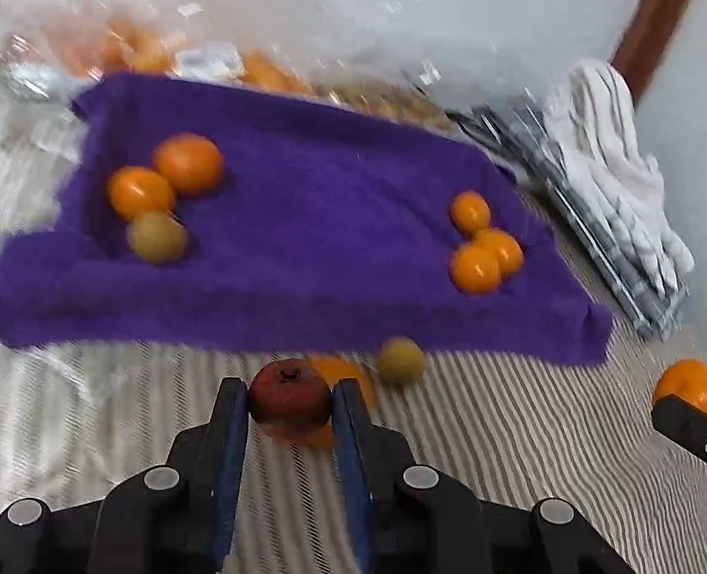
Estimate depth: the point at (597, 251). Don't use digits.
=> forty-one centimetres
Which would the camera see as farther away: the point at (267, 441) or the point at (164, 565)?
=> the point at (267, 441)
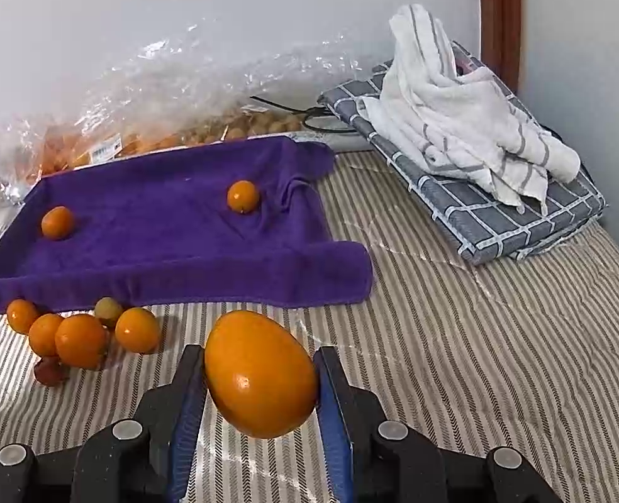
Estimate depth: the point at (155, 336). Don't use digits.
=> twenty-six centimetres
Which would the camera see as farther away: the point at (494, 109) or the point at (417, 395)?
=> the point at (494, 109)
